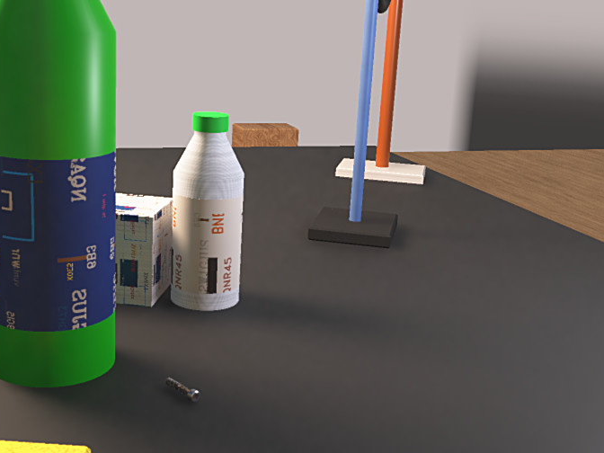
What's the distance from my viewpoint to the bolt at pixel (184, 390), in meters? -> 0.585 m.
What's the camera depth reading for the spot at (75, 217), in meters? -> 0.565 m.
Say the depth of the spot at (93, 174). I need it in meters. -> 0.567 m.
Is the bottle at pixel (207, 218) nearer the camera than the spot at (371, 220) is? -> Yes.
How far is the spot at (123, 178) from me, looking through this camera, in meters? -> 1.213 m.
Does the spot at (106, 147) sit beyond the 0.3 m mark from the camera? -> Yes.
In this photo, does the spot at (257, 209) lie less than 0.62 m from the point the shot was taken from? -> No.
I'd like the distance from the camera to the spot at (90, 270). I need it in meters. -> 0.582 m.
